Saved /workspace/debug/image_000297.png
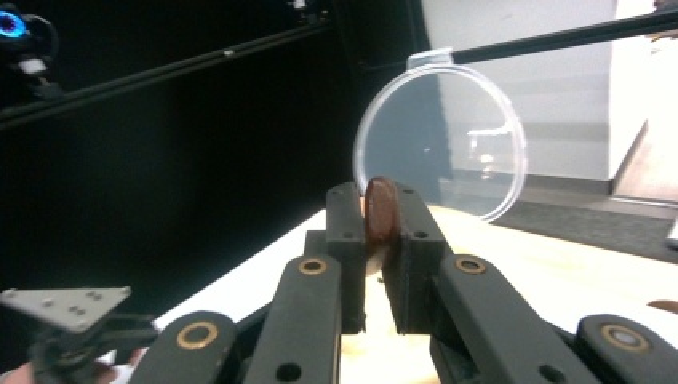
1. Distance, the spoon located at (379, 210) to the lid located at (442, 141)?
21.3 cm
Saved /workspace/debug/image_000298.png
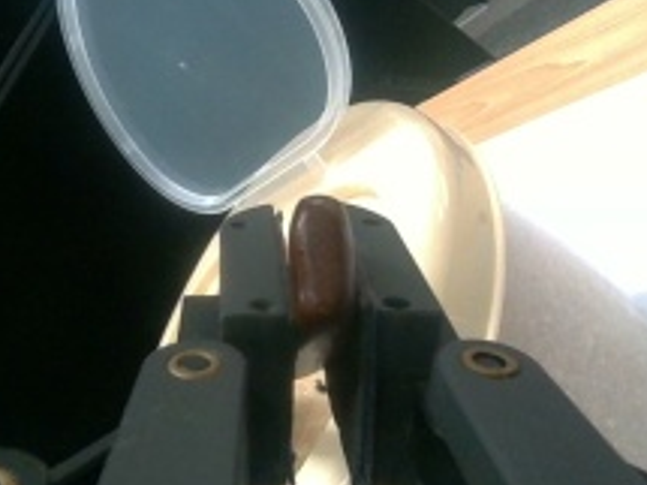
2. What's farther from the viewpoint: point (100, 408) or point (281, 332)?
point (100, 408)
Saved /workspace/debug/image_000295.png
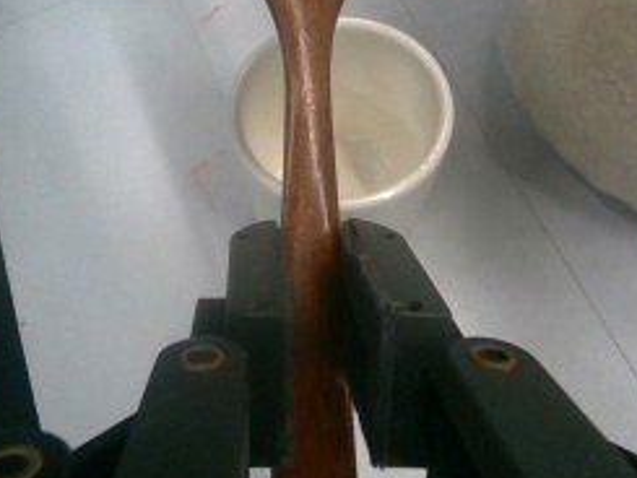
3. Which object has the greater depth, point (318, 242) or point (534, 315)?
point (534, 315)
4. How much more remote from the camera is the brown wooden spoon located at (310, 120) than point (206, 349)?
2.8 cm
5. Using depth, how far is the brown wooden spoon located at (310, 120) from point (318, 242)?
2.1 cm
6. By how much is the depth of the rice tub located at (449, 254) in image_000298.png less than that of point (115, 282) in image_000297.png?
90.2 cm
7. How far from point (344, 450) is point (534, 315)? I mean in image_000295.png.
13.9 cm
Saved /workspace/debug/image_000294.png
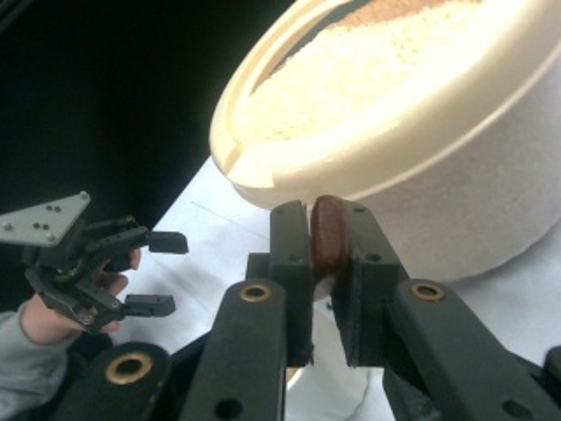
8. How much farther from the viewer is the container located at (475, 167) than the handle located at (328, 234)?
6.7 cm
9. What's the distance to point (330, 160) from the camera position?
14.5 cm
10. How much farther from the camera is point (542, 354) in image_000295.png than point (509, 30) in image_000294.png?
7.7 cm
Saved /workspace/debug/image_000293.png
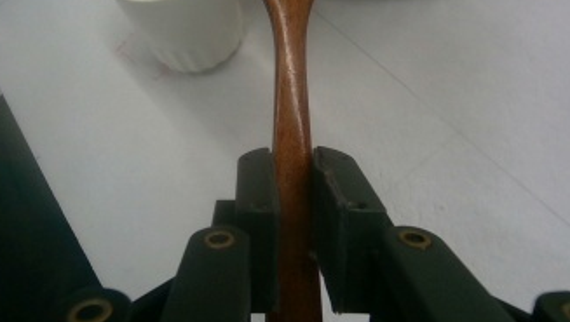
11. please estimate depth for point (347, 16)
24.0 cm
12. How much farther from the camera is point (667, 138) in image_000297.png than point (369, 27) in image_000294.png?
143.4 cm
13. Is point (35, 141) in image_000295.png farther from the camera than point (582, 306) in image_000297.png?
no
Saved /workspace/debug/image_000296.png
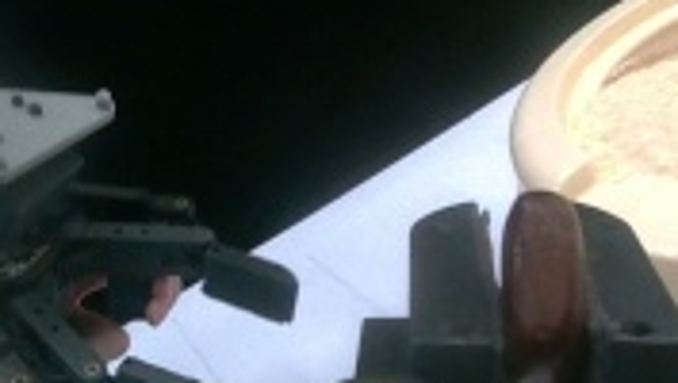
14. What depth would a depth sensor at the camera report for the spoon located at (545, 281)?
8.5 cm
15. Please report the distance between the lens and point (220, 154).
124.0 cm
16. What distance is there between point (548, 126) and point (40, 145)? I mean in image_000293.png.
29.5 cm
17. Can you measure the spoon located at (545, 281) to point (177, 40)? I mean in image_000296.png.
113.9 cm
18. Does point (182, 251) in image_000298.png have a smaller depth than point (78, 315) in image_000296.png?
no
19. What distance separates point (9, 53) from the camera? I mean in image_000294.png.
93.1 cm
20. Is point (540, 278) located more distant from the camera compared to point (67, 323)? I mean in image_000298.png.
no
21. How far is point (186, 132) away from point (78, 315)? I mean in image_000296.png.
87.4 cm
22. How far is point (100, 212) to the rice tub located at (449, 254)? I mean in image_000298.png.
121.1 cm
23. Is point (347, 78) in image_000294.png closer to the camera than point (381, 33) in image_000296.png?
yes
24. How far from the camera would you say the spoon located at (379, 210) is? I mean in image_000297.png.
8.9 cm
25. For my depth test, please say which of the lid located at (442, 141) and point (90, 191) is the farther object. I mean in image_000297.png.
point (90, 191)
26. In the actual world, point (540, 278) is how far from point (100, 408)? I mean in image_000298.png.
115.5 cm
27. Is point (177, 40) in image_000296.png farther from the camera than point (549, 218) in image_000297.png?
no
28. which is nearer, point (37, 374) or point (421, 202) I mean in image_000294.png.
point (421, 202)
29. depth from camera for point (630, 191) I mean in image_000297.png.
164.0 cm
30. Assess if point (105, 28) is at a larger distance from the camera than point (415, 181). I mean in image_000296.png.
yes
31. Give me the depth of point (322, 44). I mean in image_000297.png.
145.6 cm
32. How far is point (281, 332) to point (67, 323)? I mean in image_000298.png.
122.6 cm
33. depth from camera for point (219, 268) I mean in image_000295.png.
21.6 cm
